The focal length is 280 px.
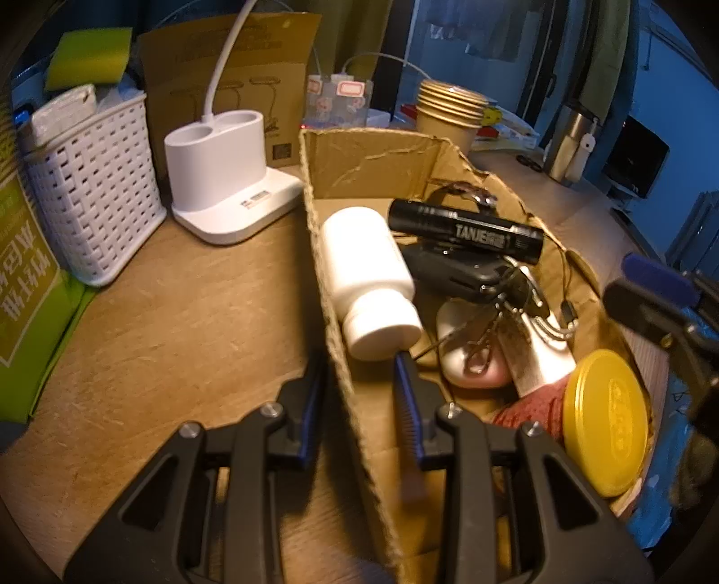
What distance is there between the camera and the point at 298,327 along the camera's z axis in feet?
0.483

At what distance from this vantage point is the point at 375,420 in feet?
0.385

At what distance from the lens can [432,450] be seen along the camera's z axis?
0.065 m

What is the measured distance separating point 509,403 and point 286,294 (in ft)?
0.467

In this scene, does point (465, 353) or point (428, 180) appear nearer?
point (465, 353)

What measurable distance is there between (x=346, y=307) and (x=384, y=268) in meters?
0.025

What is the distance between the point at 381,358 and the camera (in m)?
0.127

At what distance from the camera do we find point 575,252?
10.6 cm

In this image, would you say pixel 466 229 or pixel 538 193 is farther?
pixel 538 193

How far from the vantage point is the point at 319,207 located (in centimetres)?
21.7

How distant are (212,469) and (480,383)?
0.119 metres

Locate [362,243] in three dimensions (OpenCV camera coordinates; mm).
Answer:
(3, -23, 134)

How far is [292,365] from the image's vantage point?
13.2 cm

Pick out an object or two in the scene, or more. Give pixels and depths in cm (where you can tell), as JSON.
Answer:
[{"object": "yellow-lidded tin", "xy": [604, 422]}, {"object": "black flashlight", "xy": [467, 229], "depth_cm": 12.8}, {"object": "white basket", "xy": [94, 189]}, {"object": "long cardboard box", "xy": [324, 215]}, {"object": "white bottle", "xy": [364, 269], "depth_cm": 12.5}]

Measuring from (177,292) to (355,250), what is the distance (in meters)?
0.117

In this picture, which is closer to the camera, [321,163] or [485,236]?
[485,236]

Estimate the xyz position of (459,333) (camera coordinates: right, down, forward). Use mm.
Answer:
(49, 21, 125)

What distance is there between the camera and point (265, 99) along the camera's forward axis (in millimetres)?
206
